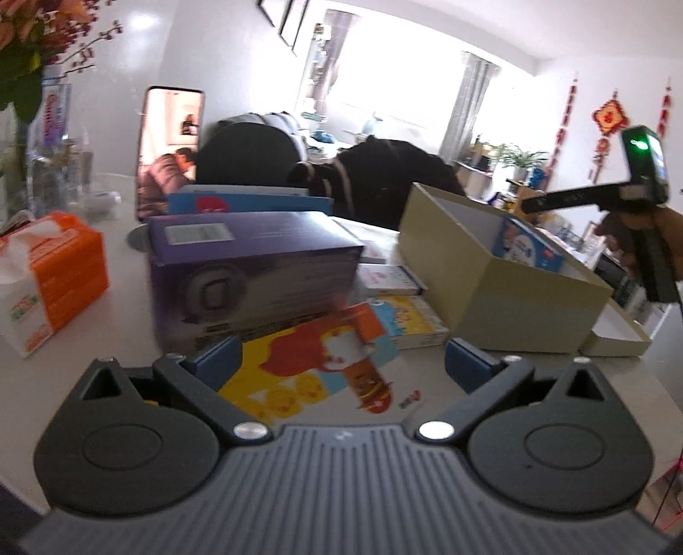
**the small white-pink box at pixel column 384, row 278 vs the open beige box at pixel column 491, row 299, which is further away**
the small white-pink box

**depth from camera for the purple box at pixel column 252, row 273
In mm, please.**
185 mm

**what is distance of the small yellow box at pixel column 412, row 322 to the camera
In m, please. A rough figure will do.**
0.33 m

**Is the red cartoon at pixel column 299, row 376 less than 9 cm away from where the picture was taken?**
no

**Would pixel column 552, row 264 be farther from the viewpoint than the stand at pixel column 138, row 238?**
yes

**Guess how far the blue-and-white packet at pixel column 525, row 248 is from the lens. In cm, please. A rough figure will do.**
50 cm

